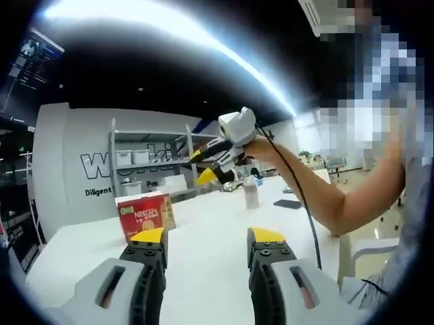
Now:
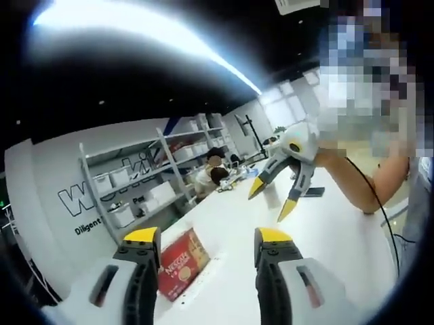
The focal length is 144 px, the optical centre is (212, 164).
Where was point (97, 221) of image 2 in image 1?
[108, 189]
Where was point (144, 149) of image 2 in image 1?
[170, 141]
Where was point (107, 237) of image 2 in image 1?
[113, 206]
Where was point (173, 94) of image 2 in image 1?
[208, 97]
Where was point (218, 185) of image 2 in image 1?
[222, 185]
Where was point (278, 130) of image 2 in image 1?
[302, 154]
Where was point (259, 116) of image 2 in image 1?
[289, 136]
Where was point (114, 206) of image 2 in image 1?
[127, 180]
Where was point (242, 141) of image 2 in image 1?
hidden
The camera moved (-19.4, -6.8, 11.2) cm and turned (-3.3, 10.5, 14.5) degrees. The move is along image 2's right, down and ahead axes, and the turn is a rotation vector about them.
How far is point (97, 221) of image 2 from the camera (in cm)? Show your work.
Match in image 1: (108, 189)
Lens distortion: too large to triangulate
Estimated depth ≈ 164.7 cm
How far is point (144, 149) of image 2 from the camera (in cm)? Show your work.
Match in image 1: (170, 141)
Lens distortion: too large to triangulate
Estimated depth ≈ 282.5 cm
